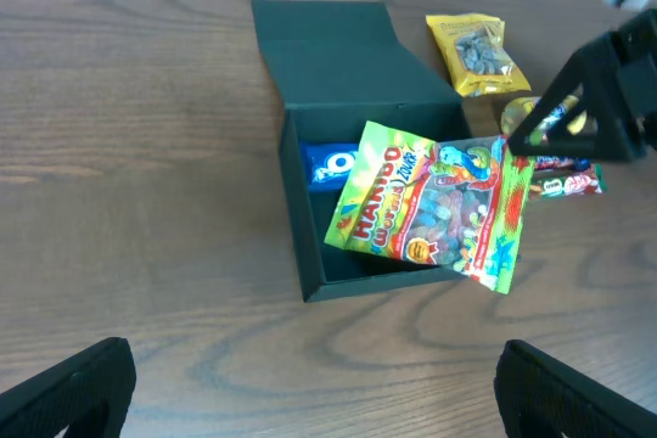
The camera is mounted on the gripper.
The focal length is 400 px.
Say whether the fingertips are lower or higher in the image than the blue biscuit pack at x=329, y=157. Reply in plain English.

The fingertips are lower in the image.

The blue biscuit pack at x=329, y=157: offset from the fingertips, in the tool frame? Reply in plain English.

The gripper should go 1.9 centimetres to the right, 5.4 centimetres down and 33.9 centimetres forward.

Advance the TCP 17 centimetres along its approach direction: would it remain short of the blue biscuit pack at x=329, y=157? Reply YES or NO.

YES

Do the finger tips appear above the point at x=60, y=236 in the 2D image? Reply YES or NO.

NO.

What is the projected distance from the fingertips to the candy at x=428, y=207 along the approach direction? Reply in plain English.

26.6 centimetres ahead.

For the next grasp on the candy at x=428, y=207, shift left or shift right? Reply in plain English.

Right, as far as I can tell.

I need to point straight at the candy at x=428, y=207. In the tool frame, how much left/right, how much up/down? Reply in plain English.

The sideways and vertical offset from the gripper's axis to the candy at x=428, y=207 is 11.0 centimetres to the right and 7.9 centimetres down.

